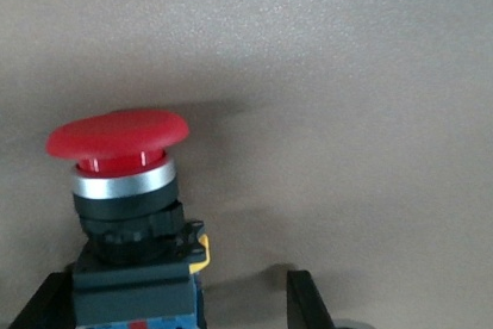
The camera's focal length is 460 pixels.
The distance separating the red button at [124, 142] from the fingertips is 0.07 meters.
